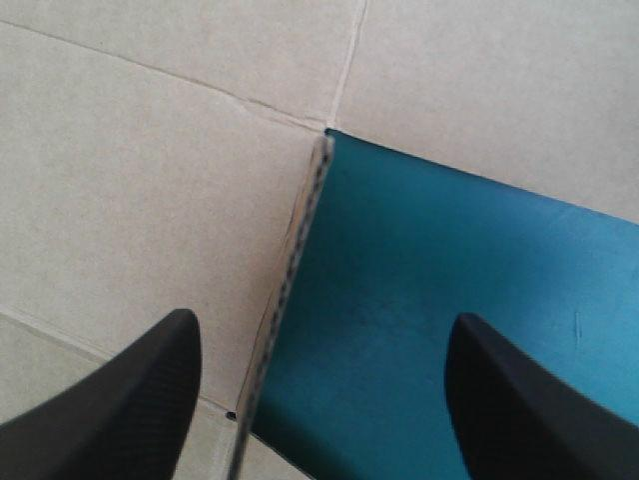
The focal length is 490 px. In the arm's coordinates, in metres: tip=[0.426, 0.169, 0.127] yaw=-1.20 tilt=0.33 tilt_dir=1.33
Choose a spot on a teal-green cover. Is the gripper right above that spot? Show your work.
Teal-green cover: at (418, 259)
Where the gripper would land: (354, 295)
Gap right in the image ≈ 0.020 m
Gap up in the image ≈ 0.015 m
Image right, in the arm's axes = (cos(yaw), sin(yaw)) = (cos(-1.20), sin(-1.20)) = (0.362, -0.932)
Image up, in the arm's axes = (-sin(yaw), cos(yaw)) = (0.932, 0.362)
Move = gap right × image right + gap up × image up = 0.020 × (0.362, -0.932) + 0.015 × (0.932, 0.362) = (0.021, -0.013) m
New position = tip + move = (0.426, 0.169) + (0.021, -0.013) = (0.447, 0.156) m
Length of the move = √(0.021² + (-0.013)²) = 0.025 m
Lined up (within 0.02 m)? 0.025 ≥ 0.02, so no
